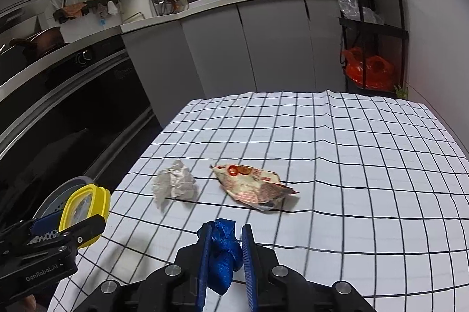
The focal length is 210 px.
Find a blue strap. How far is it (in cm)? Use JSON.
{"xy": [224, 252], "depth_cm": 11.5}
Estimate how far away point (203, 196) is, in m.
0.291
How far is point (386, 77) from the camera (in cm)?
53.5
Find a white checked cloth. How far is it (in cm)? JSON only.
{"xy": [391, 213], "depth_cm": 18.9}
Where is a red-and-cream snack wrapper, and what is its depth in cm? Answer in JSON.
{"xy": [260, 189], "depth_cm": 24.0}
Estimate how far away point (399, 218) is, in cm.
18.0
